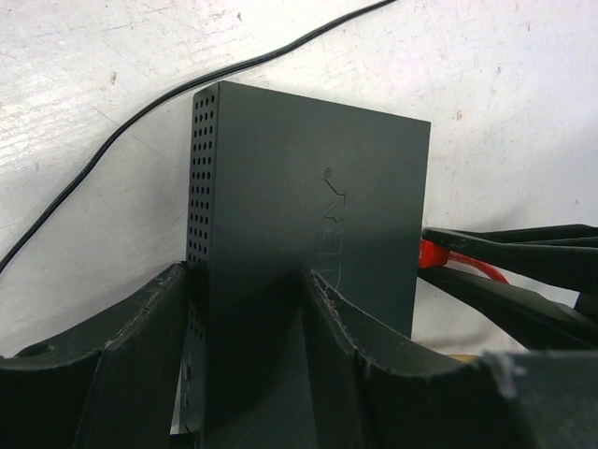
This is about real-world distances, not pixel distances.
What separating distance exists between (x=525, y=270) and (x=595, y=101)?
0.209m

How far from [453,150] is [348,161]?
10.0 cm

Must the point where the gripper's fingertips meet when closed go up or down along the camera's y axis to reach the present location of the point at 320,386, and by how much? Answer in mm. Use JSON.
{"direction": "down", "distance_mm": 22}

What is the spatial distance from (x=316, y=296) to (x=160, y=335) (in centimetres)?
4.3

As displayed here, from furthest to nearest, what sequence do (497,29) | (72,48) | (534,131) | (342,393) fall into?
(534,131) > (497,29) > (72,48) > (342,393)

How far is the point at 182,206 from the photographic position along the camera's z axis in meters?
0.148

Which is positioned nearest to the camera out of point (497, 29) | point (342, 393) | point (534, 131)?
point (342, 393)

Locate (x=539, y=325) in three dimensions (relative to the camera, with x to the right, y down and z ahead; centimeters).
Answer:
(9.4, 4.0, 16.7)

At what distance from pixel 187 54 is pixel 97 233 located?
0.234 ft

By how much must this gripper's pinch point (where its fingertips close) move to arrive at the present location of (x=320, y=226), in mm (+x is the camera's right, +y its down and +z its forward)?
(27, -18, 5)

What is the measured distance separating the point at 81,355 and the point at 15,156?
0.086m

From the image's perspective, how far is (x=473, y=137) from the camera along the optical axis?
23.8cm

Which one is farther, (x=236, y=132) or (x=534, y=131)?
(x=534, y=131)

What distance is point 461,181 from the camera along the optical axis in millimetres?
236

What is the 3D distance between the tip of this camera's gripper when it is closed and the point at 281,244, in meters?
0.018

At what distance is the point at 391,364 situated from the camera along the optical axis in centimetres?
6.7

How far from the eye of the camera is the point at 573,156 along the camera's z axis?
0.988ft

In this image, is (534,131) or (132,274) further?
(534,131)

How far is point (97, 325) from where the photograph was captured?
0.281 ft

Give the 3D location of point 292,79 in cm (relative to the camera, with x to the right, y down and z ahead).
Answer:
(-0.3, -6.0, 16.9)

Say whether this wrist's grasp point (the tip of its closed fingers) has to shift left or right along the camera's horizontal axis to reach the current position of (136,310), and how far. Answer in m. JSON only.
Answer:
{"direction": "left", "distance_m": 0.020}

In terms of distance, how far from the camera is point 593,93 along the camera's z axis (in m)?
0.307

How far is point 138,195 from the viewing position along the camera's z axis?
13.9cm

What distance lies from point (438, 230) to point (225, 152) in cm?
12.4

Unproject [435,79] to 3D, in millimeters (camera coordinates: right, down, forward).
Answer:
(70, -75, 216)

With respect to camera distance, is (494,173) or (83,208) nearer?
(83,208)

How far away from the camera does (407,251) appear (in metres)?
0.180
